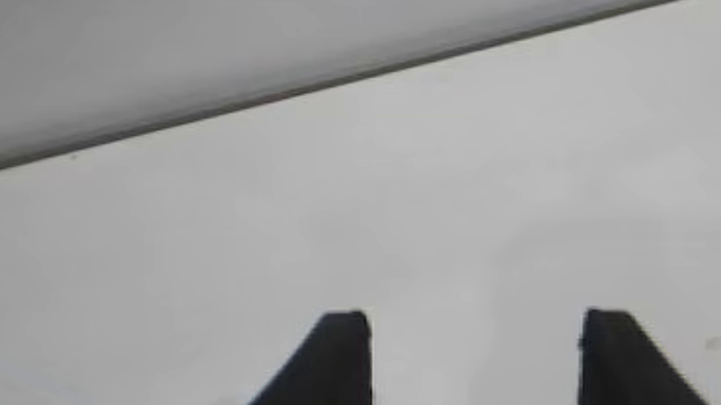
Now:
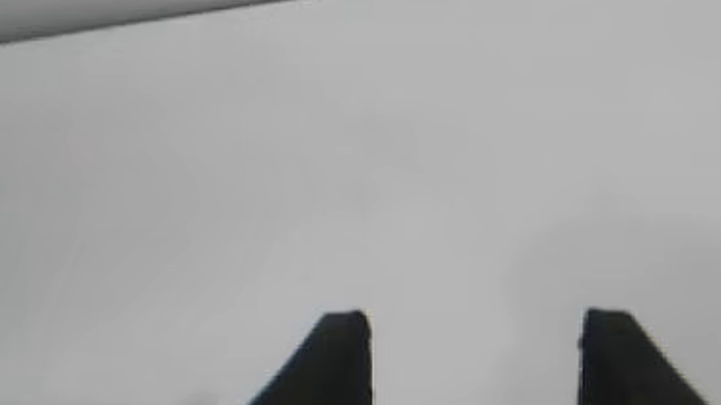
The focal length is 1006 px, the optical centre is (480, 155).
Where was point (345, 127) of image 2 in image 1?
[369, 244]
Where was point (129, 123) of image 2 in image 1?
[115, 264]
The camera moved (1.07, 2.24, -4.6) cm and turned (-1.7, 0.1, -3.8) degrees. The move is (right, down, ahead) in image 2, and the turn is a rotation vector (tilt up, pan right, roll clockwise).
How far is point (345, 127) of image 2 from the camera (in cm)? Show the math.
In image 1: (369, 244)
Lens distortion: small
With the camera's turn undone = (369, 244) rotated by (1.7, -0.1, 3.8) degrees = (363, 206)
Parallax in y = 206 - 127 = 79 px
Pixels from centre = 206 - 155 = 51 px
Depth = (focal length * move down - pixels from centre * move ahead) / parallax = (1006 * 2.24 - 51 * (-4.6)) / 79 = (2253.44 - (-234.6)) / 79 = 2488.04 / 79 = 31.5 cm
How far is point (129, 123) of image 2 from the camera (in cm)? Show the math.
In image 1: (115, 264)
Lens distortion: small
With the camera's turn undone = (115, 264) rotated by (1.7, -0.1, 3.8) degrees = (108, 210)
Parallax in y = 210 - 123 = 87 px
Pixels from centre = 210 - 155 = 55 px
Depth = (focal length * move down - pixels from centre * move ahead) / parallax = (1006 * 2.24 - 55 * (-4.6)) / 87 = (2253.44 - (-253)) / 87 = 2506.44 / 87 = 28.8 cm
